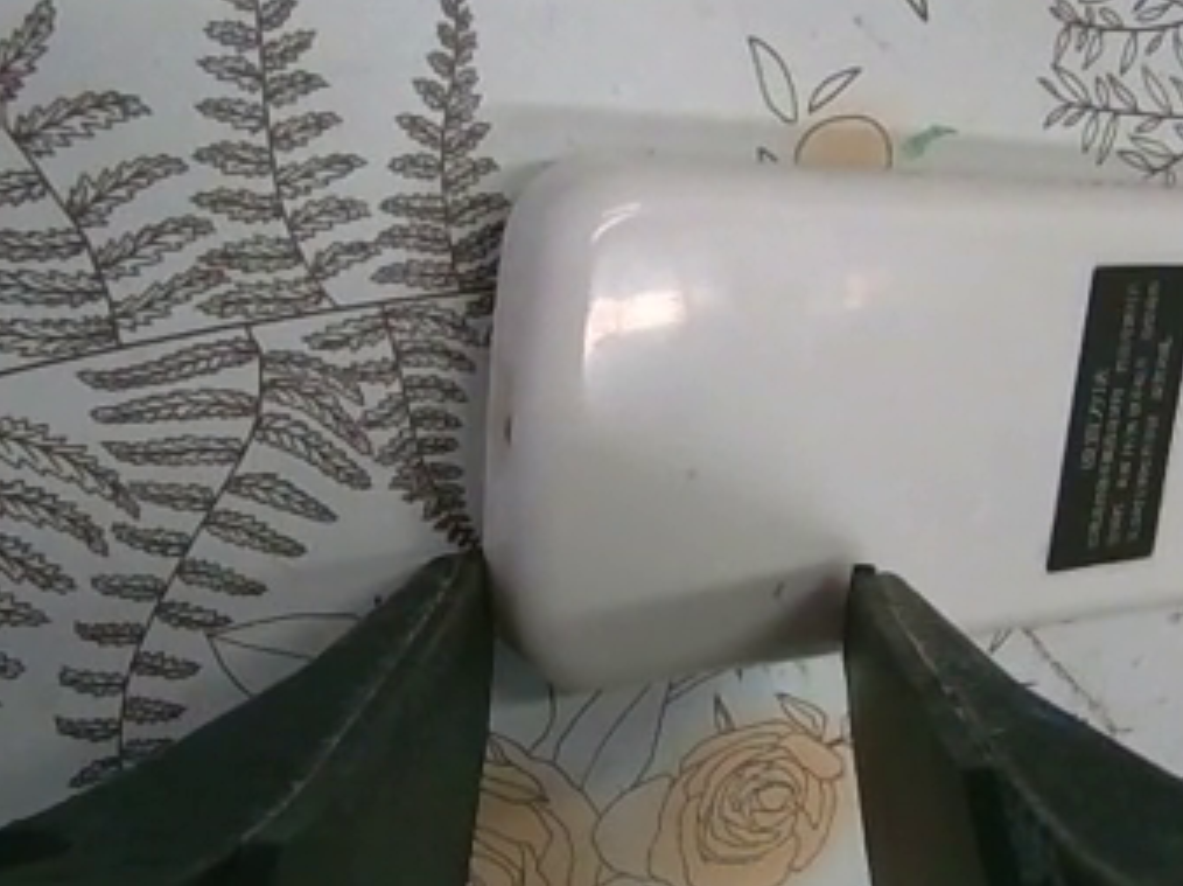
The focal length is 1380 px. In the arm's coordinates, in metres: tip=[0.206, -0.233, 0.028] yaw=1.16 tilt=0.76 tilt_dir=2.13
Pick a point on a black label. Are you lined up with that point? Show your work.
Black label: pixel (1142, 302)
Where the gripper would land if lowered vertically: (670, 602)
Gap right in the picture: about 0.056 m
Gap up in the picture: about 0.030 m
Picture right, in the arm's axes = (cos(yaw), sin(yaw)) = (cos(1.16), sin(1.16)) = (0.399, 0.917)
Picture up, in the arm's axes = (-sin(yaw), cos(yaw)) = (-0.917, 0.399)
Move = gap right * picture right + gap up * picture up = 0.056 * (0.399, 0.917) + 0.030 * (-0.917, 0.399) = (-0.005, 0.063) m
Target = tip + move = (0.206, -0.233) + (-0.005, 0.063) = (0.201, -0.170) m
Distance to move = sqrt((-0.005)^2 + 0.063^2) = 0.063 m
Lined up (within 0.02 m)? 0.063 >= 0.02, so no
